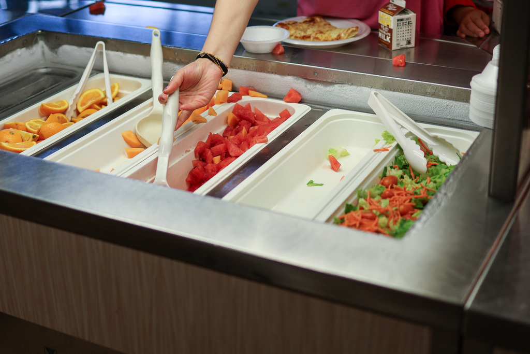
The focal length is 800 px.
Depth of the white plate seen at 337,24 minus depth of the white plastic scoop seen at 155,116? [meters] Roughly is fine. Return JSON.
Answer: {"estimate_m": 0.3}
Depth of the slice of pizza seen at 317,30 minus depth of the plastic tong seen at 422,133? [meters] Roughly is fine. Return JSON.
Answer: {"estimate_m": 0.3}
Depth of point 354,107 minus depth of point 13,232? [meters] Roughly is fine. Return JSON.
Answer: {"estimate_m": 0.3}
Depth of point 88,148 minus depth of point 506,69? [meters] Roughly is fine. Return JSON.
Answer: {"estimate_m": 0.5}
how far is it the white plastic scoop seen at 155,116 to the white plate seen at 337,24
[meters] Roughly is fine. Return JSON.
Answer: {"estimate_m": 0.6}
Please compute the straight-line distance between point 506,69 and the slice of pizza seen at 317,30. [meters] Roughly is fine. Return JSON.
Answer: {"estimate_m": 0.8}
distance from point 13,232 to the plastic tong seen at 422,133? [meters] Roughly is fine. Return JSON.
Answer: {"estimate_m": 0.8}
